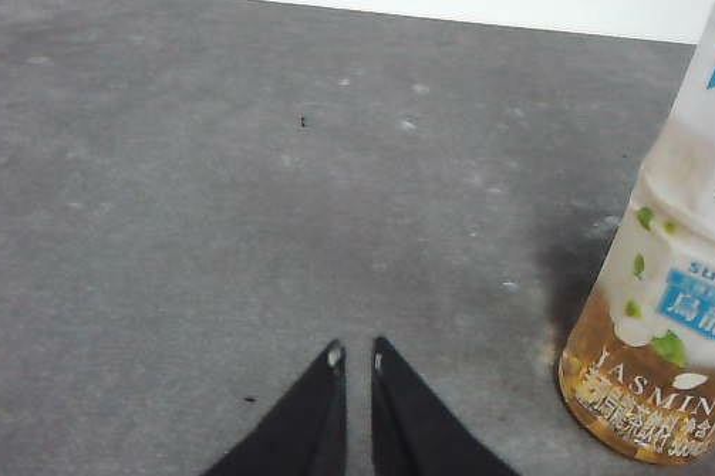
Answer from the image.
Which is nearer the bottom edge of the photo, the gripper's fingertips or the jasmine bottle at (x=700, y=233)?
the gripper's fingertips
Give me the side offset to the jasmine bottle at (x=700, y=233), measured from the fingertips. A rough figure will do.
10 centimeters to the right
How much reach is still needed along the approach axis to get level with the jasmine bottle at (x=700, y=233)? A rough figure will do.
8 centimeters
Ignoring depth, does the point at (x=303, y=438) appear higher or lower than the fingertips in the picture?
lower
